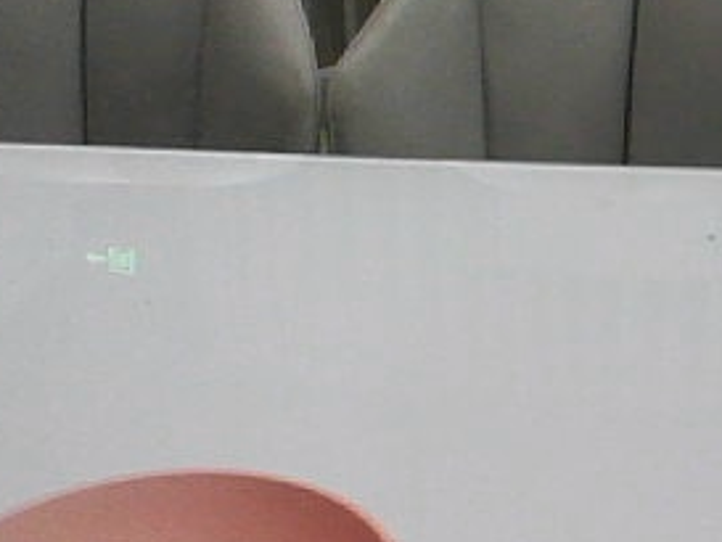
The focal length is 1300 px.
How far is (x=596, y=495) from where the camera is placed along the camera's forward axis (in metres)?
0.488

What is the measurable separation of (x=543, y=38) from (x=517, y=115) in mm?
70

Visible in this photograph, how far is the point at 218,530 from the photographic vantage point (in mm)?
396

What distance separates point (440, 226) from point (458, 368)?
19.4 cm

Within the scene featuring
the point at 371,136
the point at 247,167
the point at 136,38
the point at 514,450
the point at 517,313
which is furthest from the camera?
the point at 136,38

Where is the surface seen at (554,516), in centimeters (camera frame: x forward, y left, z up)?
(47.6, -7.2, -9.2)

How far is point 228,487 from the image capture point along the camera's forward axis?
1.318ft

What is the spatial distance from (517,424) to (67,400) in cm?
19.7

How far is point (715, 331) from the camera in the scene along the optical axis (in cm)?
62.1

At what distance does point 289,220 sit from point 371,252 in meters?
0.075

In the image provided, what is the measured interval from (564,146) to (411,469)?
696 millimetres

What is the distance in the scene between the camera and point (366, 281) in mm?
702

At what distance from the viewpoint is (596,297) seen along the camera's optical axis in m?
0.669

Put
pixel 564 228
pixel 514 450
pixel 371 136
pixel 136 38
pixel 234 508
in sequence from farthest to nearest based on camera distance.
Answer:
pixel 136 38, pixel 371 136, pixel 564 228, pixel 514 450, pixel 234 508

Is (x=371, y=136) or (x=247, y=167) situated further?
(x=371, y=136)

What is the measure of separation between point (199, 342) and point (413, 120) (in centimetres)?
53.1

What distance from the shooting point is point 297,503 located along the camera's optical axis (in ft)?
1.280

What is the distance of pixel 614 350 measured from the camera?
60.7cm

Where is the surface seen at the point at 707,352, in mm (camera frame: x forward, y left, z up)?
(599, -163, -38)

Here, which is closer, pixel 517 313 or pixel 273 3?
pixel 517 313

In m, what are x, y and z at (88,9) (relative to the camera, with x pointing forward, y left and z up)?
(1.262, 0.248, 0.240)

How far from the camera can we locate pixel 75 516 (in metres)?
0.394

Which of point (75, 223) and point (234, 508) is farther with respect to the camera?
point (75, 223)
